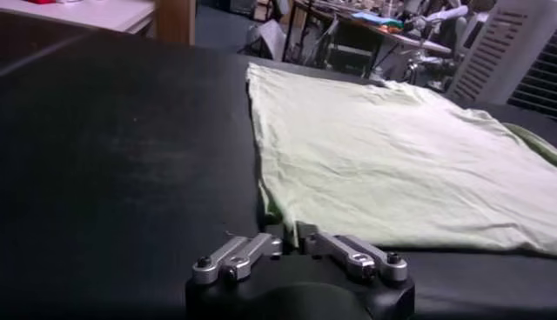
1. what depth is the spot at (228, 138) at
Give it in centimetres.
34.1 cm
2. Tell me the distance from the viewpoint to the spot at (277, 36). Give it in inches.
129.3 in
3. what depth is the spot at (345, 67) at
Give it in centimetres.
404.6 cm
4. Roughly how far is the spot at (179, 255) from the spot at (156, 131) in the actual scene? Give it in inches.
6.8 in
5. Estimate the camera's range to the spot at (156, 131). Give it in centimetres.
32.2 cm
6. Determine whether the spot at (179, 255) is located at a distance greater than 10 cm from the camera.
Yes
